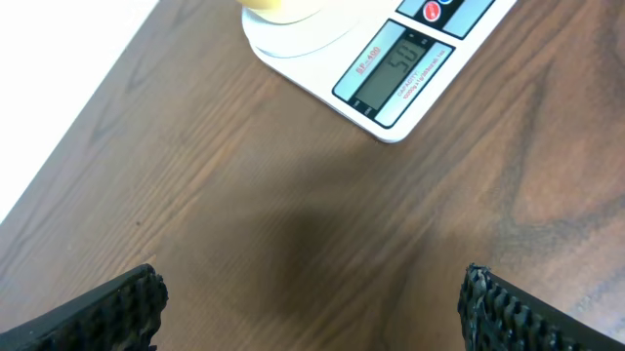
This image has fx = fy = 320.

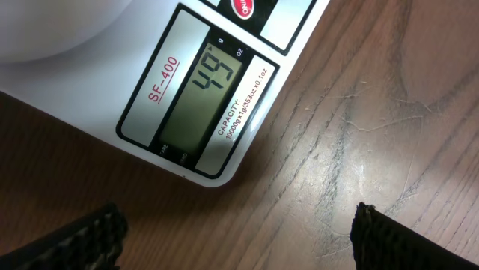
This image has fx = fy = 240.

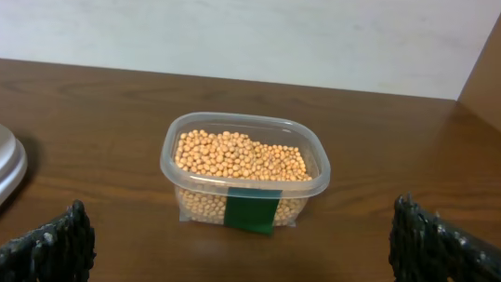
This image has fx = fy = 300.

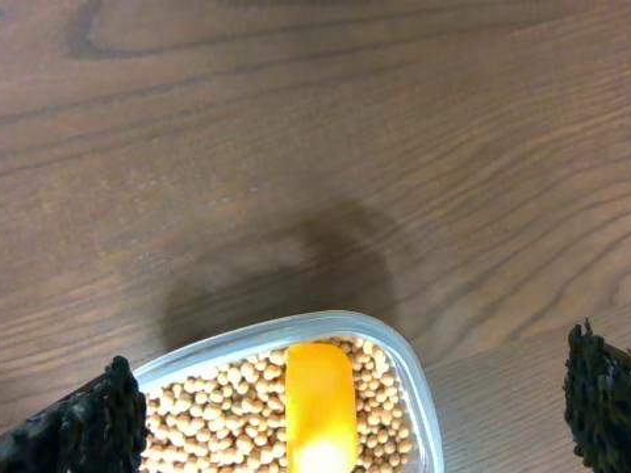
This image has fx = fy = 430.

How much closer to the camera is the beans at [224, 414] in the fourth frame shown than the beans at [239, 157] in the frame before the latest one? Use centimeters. 8.9
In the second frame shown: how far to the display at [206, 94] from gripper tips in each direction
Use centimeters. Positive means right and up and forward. (-1.7, 3.7, 4.8)
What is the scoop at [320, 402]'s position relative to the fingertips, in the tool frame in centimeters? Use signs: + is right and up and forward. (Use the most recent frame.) (-0.8, -7.1, 6.4)
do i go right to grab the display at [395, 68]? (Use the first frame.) Yes
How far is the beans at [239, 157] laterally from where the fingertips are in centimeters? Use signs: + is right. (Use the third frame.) 0.2
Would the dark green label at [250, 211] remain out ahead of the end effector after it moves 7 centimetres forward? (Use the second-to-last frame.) Yes
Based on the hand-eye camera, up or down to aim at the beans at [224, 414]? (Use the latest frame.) down
